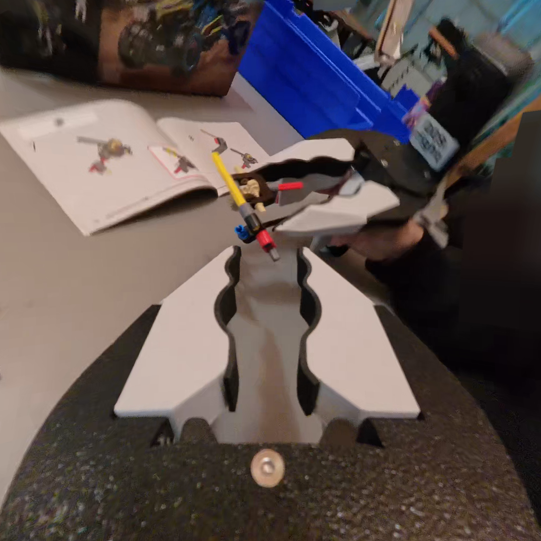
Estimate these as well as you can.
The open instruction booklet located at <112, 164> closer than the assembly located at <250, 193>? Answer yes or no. no
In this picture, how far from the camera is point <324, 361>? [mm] approx. 74 mm
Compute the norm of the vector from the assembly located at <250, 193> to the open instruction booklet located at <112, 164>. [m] approx. 0.120 m
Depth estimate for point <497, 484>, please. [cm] approx. 5.0 cm
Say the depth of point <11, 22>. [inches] approx. 8.0 in
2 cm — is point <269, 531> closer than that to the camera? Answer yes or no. no
